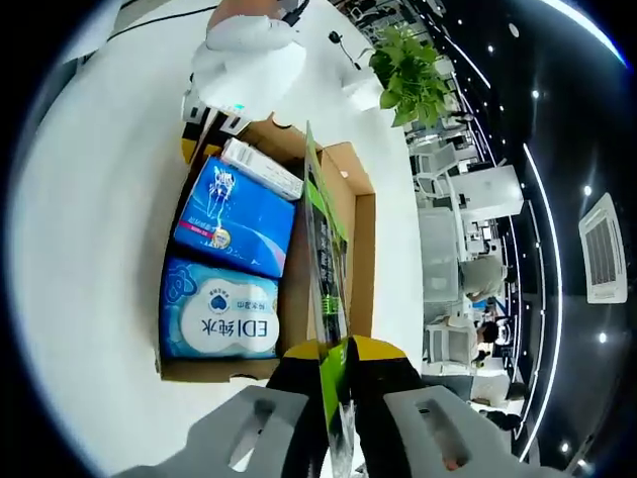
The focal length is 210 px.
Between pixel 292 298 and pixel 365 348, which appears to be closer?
pixel 365 348

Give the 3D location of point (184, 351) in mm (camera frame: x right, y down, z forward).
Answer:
(-125, 101, 147)

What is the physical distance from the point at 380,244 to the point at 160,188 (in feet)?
1.72

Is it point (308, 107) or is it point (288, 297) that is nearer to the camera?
point (288, 297)

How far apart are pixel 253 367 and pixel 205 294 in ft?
0.28

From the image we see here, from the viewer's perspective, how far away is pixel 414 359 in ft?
2.14

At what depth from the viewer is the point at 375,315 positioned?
0.49 m

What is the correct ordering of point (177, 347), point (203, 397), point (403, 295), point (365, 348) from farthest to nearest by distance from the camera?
point (403, 295), point (203, 397), point (177, 347), point (365, 348)

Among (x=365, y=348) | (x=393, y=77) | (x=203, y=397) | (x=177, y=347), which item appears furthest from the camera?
(x=393, y=77)

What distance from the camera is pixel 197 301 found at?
16.5 centimetres

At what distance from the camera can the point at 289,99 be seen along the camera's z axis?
0.38 metres

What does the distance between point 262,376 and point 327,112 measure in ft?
1.83

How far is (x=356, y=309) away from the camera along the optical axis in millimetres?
342

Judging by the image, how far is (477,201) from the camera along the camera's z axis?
3.86 meters

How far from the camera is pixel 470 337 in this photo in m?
1.45

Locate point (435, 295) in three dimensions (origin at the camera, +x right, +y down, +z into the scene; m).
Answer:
(0.513, 0.252, 0.819)

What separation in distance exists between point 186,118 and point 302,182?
0.571 feet

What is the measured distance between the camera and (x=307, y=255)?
0.817ft

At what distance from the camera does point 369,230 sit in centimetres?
38.2

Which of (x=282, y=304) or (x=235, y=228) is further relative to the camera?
(x=282, y=304)

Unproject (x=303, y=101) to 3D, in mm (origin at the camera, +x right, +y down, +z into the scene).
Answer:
(-39, -316, 417)

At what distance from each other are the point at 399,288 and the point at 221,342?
58.0cm

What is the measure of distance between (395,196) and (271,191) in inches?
22.93
